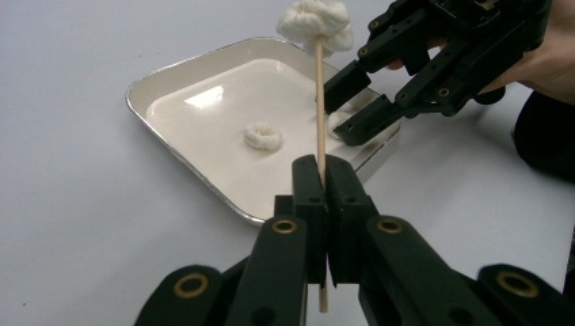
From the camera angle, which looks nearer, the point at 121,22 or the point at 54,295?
the point at 54,295

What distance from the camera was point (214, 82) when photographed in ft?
0.773

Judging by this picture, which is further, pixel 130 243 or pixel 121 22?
pixel 121 22

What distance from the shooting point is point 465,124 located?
255 millimetres

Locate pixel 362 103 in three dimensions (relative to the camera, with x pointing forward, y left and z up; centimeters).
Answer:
(23.7, -6.0, 4.8)

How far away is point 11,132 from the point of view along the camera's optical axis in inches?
6.93

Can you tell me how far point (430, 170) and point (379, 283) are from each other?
0.167 m

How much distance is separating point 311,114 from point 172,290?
0.612ft

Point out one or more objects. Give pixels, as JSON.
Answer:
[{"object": "wooden skewer", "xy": [319, 102]}]

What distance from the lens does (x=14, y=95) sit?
19.6cm

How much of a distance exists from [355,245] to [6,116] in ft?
0.746

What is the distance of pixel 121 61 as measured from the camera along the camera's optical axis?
0.238m

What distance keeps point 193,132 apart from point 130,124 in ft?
0.137

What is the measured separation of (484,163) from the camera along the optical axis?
0.225 meters

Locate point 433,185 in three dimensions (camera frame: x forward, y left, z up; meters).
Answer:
(0.201, -0.100, -0.015)

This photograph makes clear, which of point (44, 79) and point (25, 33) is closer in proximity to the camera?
point (44, 79)

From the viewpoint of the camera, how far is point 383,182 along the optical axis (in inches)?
7.72

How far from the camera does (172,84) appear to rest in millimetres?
217
